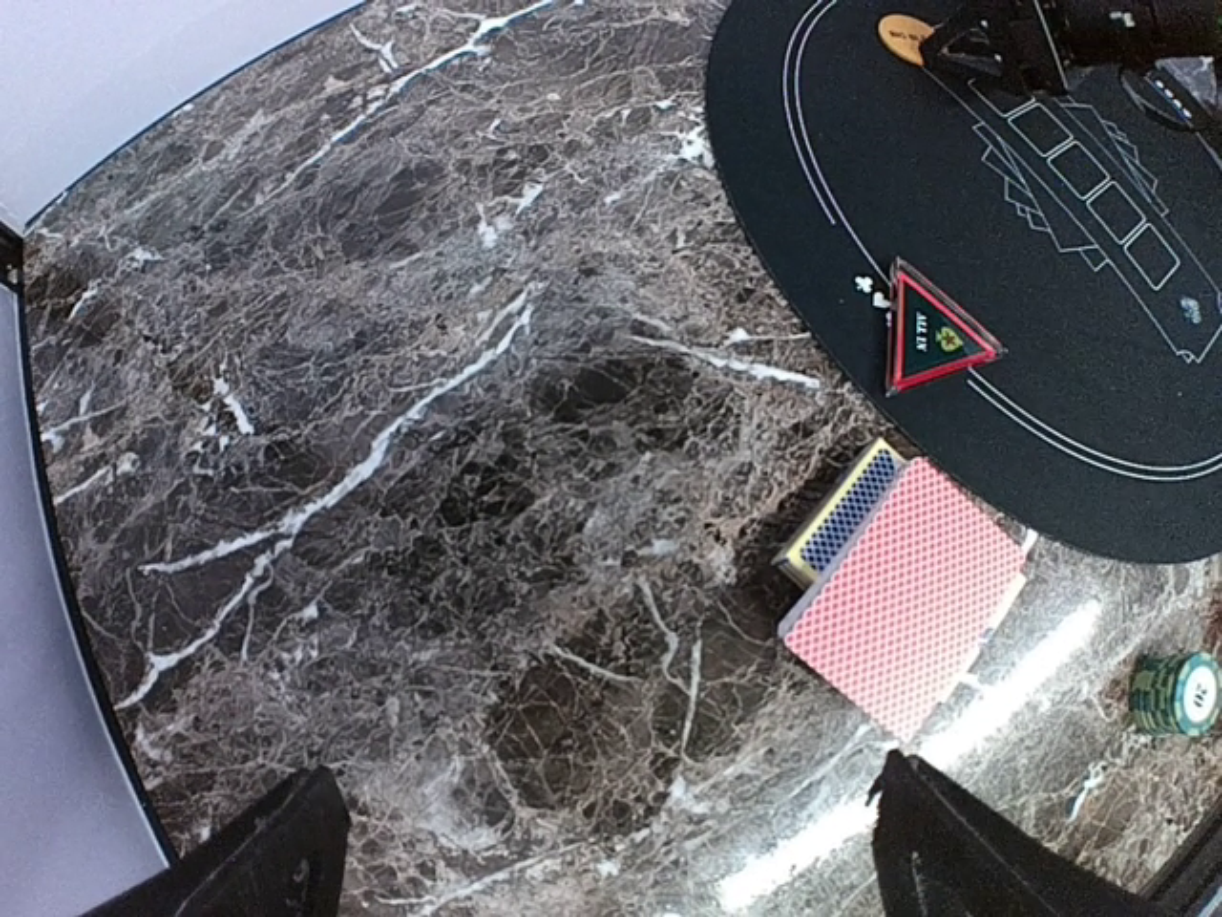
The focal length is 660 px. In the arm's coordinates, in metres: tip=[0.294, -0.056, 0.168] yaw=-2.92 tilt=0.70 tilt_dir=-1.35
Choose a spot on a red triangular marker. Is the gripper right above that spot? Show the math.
Red triangular marker: pixel (940, 342)
Spot straight below the gripper: (611, 713)
Gap right in the image ≈ 0.156 m
Gap up in the image ≈ 0.152 m
Image right, in the arm's axes = (cos(yaw), sin(yaw)) = (cos(-2.92), sin(-2.92)) = (-0.976, -0.220)
Image up, in the arm's axes = (-sin(yaw), cos(yaw)) = (0.220, -0.976)
Move = gap right × image right + gap up × image up = 0.156 × (-0.976, -0.220) + 0.152 × (0.220, -0.976) = (-0.119, -0.183) m
New position = tip + move = (0.294, -0.056) + (-0.119, -0.183) = (0.175, -0.239) m
Length of the move = √((-0.119)² + (-0.183)²) = 0.218 m
Lined up (within 0.02 m)? 0.218 ≥ 0.02, so no
